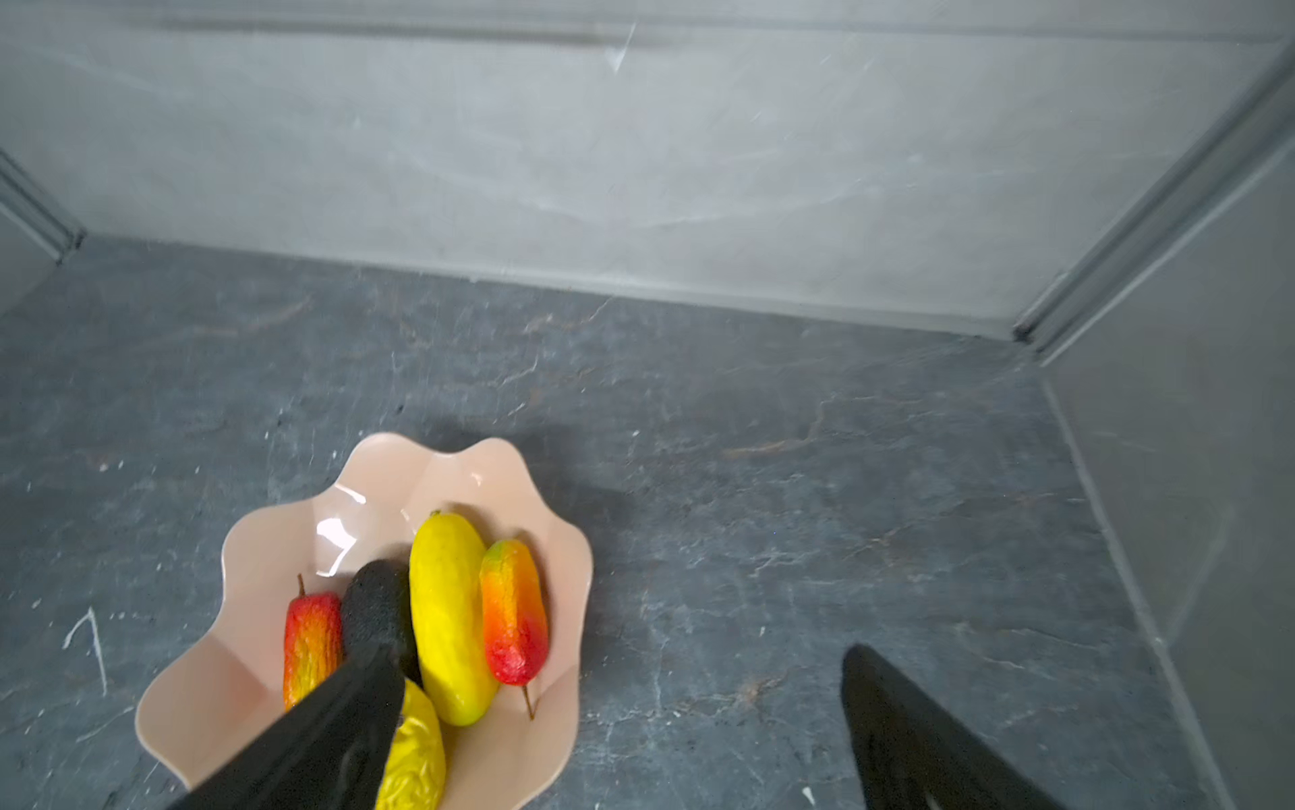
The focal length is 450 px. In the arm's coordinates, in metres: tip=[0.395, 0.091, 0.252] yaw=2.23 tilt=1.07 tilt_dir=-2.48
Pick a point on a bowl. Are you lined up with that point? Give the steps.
Bowl: pixel (231, 673)
Where the gripper would land if it went straight down: (627, 714)
Gap right in the image: about -0.243 m
Gap up in the image: about 0.019 m
Image right, in the arm's axes = (cos(yaw), sin(yaw)) = (cos(2.23), sin(2.23)) = (-0.612, 0.790)
Image up, in the arm's axes = (-sin(yaw), cos(yaw)) = (-0.790, -0.612)
Move = gap right * image right + gap up * image up = -0.243 * (-0.612, 0.790) + 0.019 * (-0.790, -0.612) = (0.134, -0.204) m
New position = tip + move = (0.395, 0.091) + (0.134, -0.204) = (0.529, -0.113) m
Length of the move = sqrt(0.134^2 + (-0.204)^2) = 0.244 m
Lined up (within 0.02 m)? 0.244 >= 0.02, so no
